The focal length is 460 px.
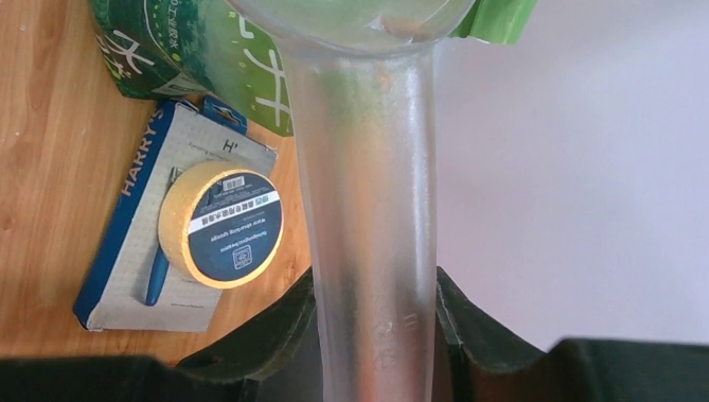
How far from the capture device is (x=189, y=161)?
382 mm

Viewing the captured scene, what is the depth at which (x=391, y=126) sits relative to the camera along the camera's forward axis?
0.263 feet

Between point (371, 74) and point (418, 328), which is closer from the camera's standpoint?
point (371, 74)

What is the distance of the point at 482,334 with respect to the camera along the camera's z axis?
8.5 centimetres

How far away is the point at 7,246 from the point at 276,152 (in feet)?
0.726

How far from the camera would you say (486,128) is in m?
0.618

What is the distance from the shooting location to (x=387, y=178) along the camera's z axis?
0.084m

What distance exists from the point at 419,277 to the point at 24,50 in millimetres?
332

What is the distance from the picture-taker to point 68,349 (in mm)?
381

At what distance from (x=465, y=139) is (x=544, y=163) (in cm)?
11.6

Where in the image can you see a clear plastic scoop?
(369,231)

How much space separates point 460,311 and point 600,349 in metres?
0.066

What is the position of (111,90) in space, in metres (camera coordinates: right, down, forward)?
(-0.183, -0.083, 0.354)

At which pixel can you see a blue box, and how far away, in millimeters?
(131, 243), 362 millimeters

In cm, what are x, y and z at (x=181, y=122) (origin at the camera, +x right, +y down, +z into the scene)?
(-13.6, -6.2, 36.8)

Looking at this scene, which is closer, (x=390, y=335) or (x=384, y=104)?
(x=384, y=104)

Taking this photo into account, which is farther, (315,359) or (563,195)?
(563,195)

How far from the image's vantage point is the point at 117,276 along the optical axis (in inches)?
14.21

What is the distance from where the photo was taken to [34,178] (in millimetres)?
332
